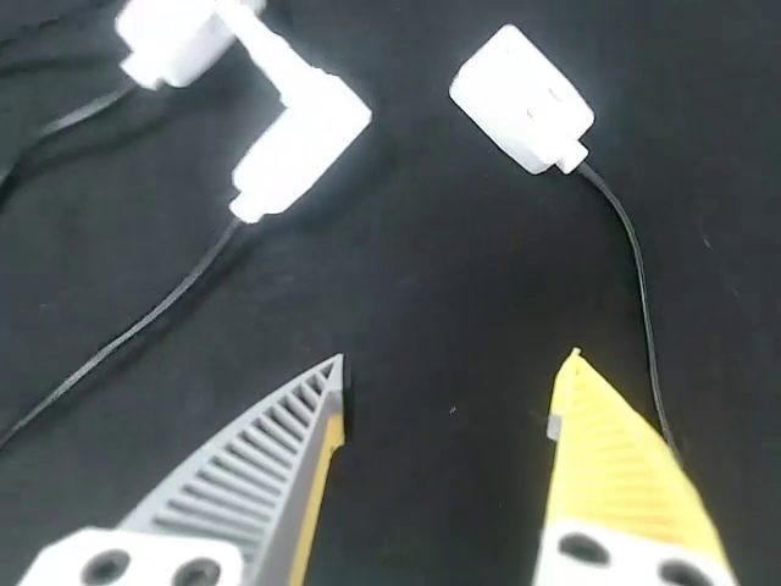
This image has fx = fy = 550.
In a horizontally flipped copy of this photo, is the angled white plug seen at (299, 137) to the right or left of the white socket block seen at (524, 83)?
Right.

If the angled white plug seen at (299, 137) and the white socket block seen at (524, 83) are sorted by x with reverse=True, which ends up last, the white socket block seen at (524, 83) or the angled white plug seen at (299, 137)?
The angled white plug.

